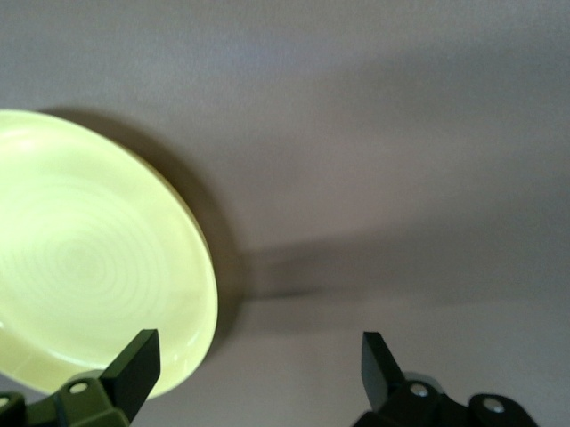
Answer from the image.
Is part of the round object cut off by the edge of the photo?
Yes, on the left side.

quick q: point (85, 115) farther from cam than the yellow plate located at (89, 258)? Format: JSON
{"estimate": false}

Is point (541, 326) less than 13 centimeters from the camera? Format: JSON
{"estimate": false}

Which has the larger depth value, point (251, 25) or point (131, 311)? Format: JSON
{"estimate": "point (131, 311)"}

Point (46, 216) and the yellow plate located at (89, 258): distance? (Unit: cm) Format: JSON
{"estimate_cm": 3.2}

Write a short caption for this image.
A robot gripper hovers near a light-coloured dish on a bare grey surface.

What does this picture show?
A pale yellow-green plate sits on a plain grey surface, with two black gripper fingers reaching in from the bottom edge.

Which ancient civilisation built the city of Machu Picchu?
Machu Picchu was built by the Inca.

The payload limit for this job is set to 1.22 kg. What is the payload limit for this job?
The payload limit is 1.22 kg.

